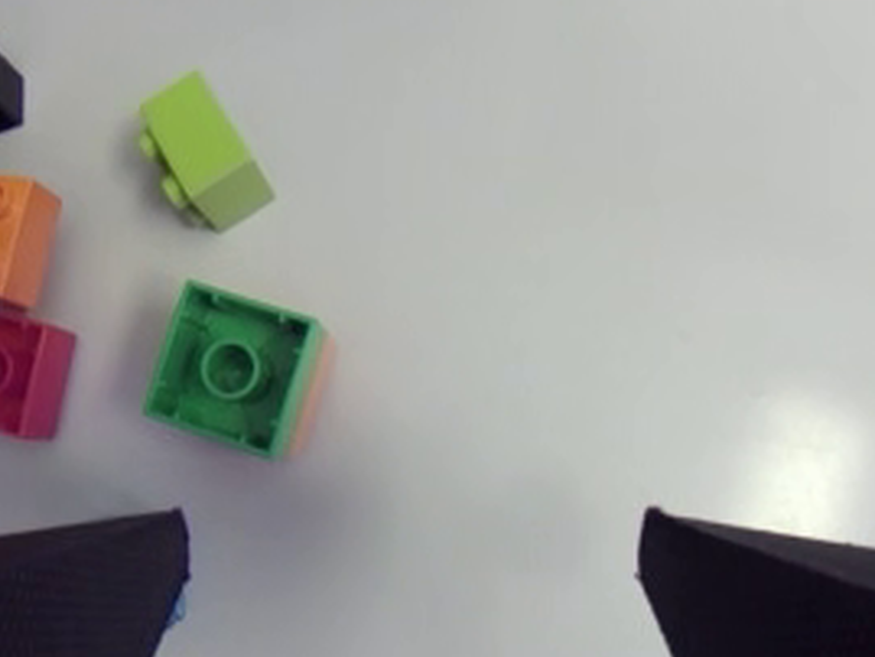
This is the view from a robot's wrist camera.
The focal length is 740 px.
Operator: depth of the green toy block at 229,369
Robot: 16.4 cm
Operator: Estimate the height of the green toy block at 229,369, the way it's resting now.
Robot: 4.2 cm
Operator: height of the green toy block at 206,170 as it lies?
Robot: 3.1 cm
